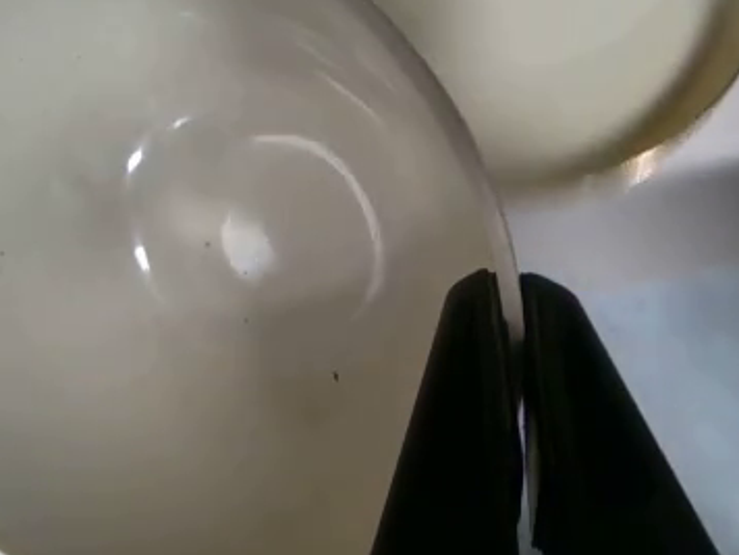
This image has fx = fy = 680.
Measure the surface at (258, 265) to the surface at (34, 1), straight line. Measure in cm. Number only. 7.7
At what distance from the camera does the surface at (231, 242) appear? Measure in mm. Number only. 192
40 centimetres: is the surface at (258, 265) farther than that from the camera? no
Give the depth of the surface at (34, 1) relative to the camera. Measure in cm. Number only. 16.4
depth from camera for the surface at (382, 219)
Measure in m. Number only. 0.171
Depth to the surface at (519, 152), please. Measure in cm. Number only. 20.9
